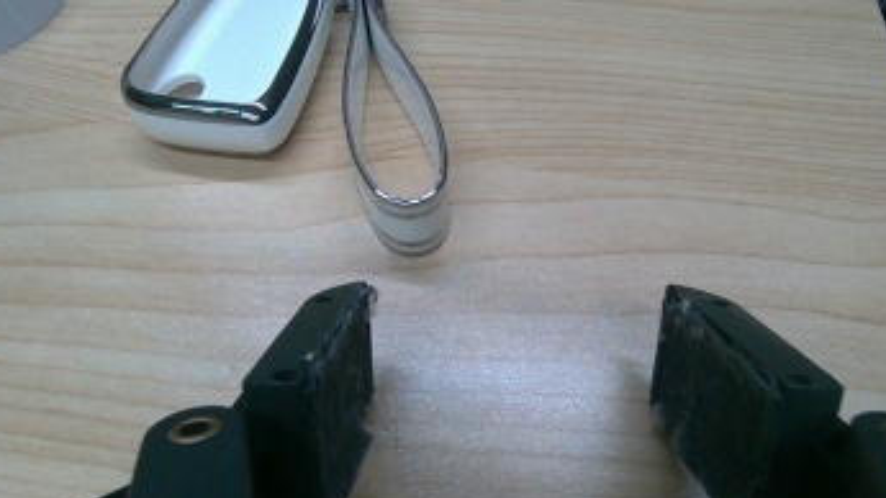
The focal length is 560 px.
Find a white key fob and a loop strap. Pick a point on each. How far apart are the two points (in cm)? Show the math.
White key fob: at (219, 75), depth: about 13.6 cm
Loop strap: at (412, 219), depth: about 11.6 cm
Difference in the image plane: about 6.2 cm
Depth difference = 13.6 - 11.6 = 2.0 cm
Total distance = sqrt(difference in the image plane^2 + depth difference^2) = sqrt(6.2^2 + 2.0^2) = 6.5 cm
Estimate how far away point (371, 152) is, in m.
0.140
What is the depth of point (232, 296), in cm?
11.9
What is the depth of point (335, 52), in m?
0.158
